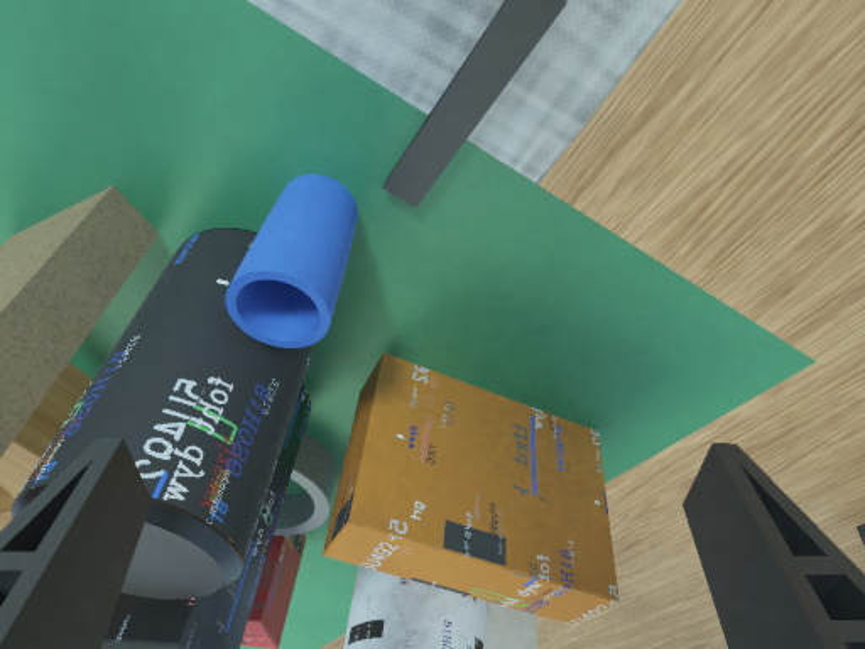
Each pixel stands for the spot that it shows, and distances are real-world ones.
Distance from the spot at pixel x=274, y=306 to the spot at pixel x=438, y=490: 4.0 inches
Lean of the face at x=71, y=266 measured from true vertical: 0 degrees
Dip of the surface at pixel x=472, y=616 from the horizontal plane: 90 degrees
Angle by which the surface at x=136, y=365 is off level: 90 degrees
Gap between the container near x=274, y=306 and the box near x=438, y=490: 2.5 inches
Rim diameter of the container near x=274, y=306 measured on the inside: 1.0 inches
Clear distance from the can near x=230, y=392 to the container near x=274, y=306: 0.2 inches
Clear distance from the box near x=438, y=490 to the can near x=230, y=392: 1.3 inches
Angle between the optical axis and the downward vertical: 45 degrees
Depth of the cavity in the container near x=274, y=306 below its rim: 2.2 inches
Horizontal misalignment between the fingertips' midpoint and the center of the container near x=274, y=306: 2.6 inches
